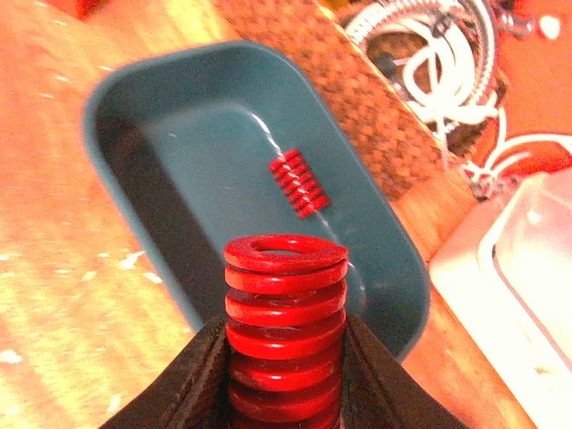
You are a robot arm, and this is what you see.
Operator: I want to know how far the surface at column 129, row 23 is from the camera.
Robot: about 28.4 cm
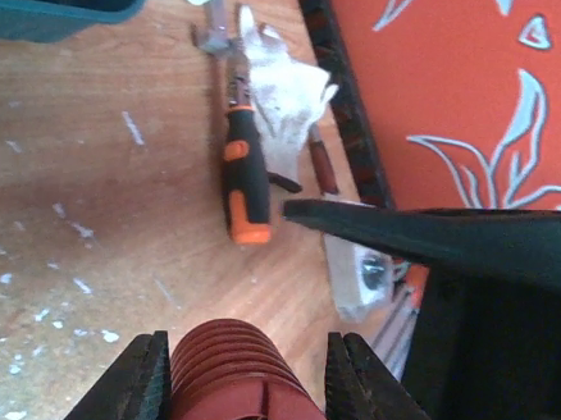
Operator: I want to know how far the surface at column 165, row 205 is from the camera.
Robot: about 36.4 cm
